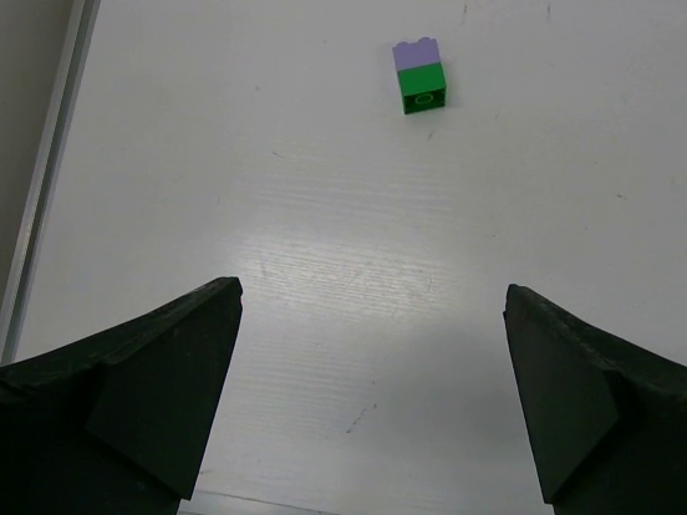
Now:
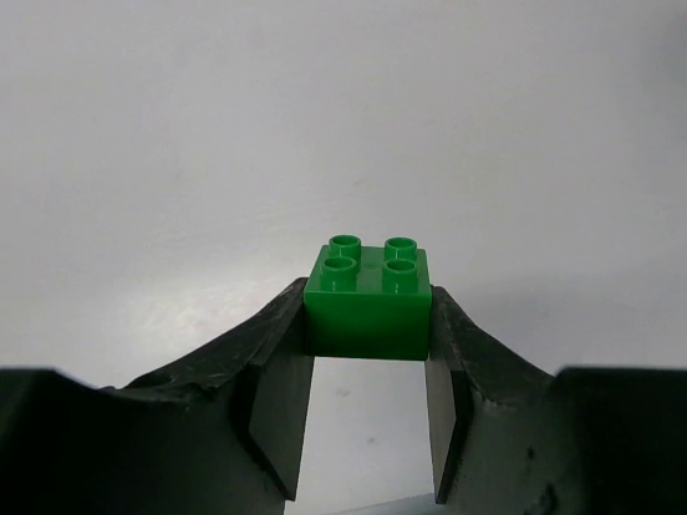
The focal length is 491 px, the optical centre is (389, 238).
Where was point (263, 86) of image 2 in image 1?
[558, 59]
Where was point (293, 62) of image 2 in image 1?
[597, 42]
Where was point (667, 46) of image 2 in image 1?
out of view
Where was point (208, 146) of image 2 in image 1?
[484, 106]
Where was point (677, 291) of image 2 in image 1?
out of view
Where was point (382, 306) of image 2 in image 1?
moved
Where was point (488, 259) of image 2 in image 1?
out of view
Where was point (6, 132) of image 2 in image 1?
[290, 39]
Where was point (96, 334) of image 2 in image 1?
[322, 263]
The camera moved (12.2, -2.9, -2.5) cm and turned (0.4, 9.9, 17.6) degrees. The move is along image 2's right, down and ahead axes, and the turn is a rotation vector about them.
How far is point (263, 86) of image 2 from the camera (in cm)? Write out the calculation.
Same point in image 1: (558, 59)
Lens distortion: small
Corrected for the turn = (558, 59) rotated by (-0.4, -9.9, -17.6) degrees = (410, 40)
Shift in x = 410 - 263 = 147 px
Pixels from centre = 410 - 389 = 21 px
Depth = (focal length * move right - pixels from centre * move ahead) / shift = (491 * 12.2 - 21 * (-2.5)) / 147 = (5990.2 - (-52.5)) / 147 = 6042.7 / 147 = 41.1 cm
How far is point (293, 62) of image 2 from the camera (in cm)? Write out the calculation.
Same point in image 1: (597, 42)
Lens distortion: small
Corrected for the turn = (597, 42) rotated by (-0.4, -9.9, -17.6) degrees = (440, 16)
Shift in x = 440 - 293 = 147 px
Pixels from centre = 440 - 389 = 51 px
Depth = (focal length * move right - pixels from centre * move ahead) / shift = (491 * 12.2 - 51 * (-2.5)) / 147 = (5990.2 - (-127.5)) / 147 = 6117.7 / 147 = 41.6 cm
